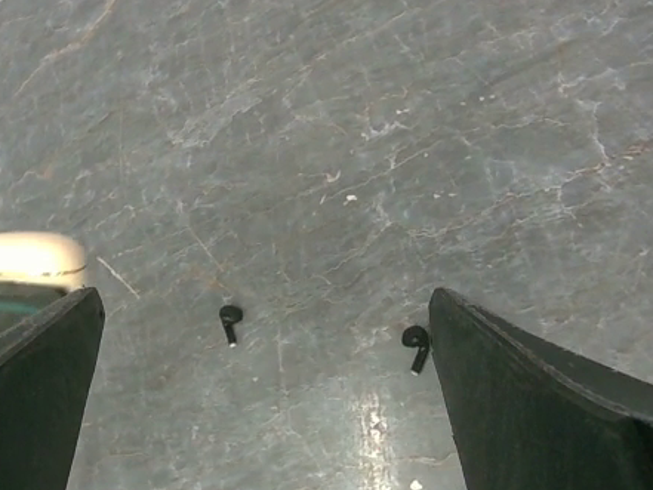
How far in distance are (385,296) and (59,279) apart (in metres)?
0.231

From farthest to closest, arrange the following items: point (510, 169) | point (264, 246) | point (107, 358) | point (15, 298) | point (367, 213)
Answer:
1. point (107, 358)
2. point (264, 246)
3. point (367, 213)
4. point (510, 169)
5. point (15, 298)

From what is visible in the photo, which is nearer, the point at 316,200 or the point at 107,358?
the point at 316,200

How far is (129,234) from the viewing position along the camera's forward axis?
523 millimetres

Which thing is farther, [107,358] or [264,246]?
[107,358]

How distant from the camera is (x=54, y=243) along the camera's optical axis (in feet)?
0.828

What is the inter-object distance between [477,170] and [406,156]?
0.053 m

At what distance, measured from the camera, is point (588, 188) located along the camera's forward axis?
0.381m

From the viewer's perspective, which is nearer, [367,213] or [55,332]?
[55,332]

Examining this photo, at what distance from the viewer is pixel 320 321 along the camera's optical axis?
0.431 metres

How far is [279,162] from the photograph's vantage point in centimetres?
47.7

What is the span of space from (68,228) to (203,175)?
163 mm

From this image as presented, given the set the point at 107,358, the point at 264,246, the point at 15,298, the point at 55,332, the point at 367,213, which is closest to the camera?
the point at 55,332

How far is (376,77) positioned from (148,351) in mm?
295

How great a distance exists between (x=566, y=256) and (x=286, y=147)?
0.226m

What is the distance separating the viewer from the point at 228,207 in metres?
0.486

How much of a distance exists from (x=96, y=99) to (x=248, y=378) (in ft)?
1.120

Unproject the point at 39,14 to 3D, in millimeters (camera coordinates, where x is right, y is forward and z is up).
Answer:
(-348, 659, 280)

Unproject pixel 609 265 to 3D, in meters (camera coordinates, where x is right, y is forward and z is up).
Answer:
(0.170, 0.367, -0.012)

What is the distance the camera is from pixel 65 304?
12.8 centimetres

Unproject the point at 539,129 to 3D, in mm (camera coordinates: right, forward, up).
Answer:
(143, 401, 78)

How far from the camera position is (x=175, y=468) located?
450mm

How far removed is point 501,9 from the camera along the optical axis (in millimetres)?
431
